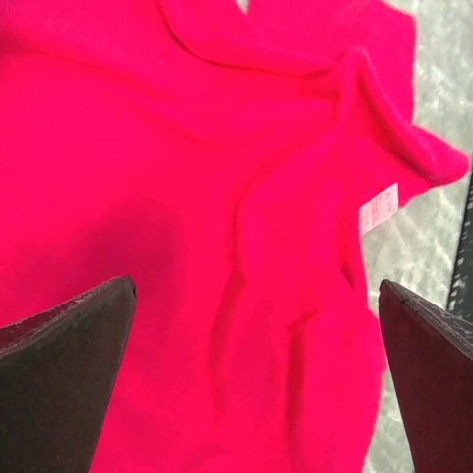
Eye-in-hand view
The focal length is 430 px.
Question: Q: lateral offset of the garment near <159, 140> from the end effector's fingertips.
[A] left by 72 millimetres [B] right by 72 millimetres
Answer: A

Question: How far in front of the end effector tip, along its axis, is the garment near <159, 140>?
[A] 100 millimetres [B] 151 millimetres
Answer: B

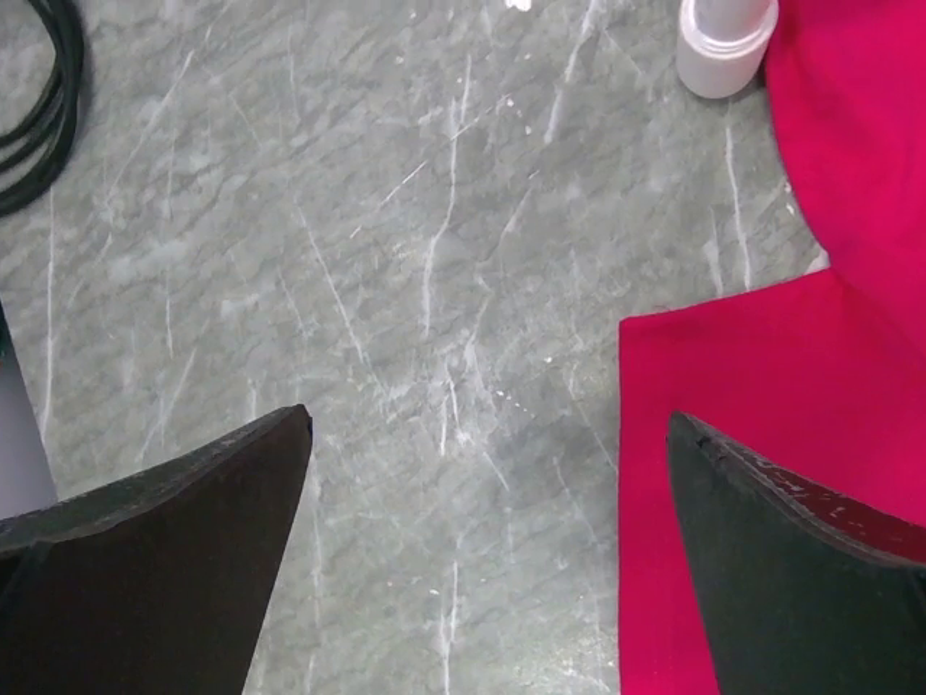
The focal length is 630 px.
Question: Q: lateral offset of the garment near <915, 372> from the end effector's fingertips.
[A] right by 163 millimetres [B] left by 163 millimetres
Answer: A

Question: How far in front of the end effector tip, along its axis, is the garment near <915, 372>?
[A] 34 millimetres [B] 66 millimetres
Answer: B

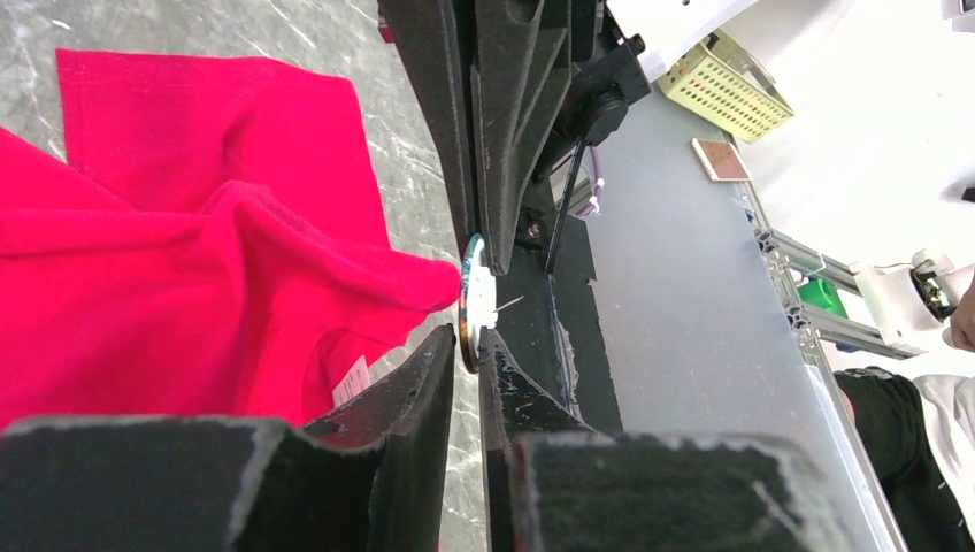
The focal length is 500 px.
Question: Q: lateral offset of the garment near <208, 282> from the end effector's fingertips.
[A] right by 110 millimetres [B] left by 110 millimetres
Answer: B

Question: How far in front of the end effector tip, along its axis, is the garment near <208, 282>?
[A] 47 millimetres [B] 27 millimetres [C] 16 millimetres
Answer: A

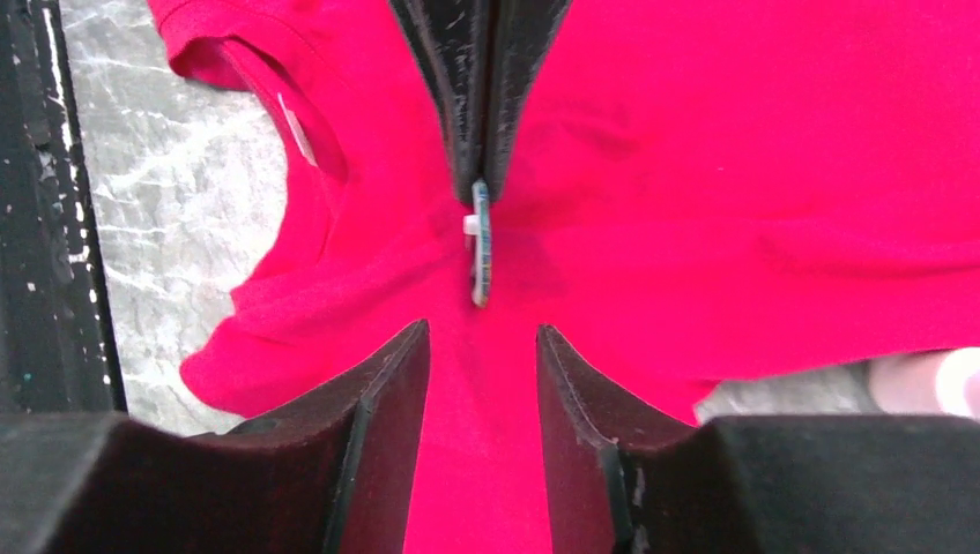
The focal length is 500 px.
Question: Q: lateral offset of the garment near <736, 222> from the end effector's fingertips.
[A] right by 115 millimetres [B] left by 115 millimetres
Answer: A

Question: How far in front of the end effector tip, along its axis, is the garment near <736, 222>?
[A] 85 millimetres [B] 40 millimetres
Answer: A

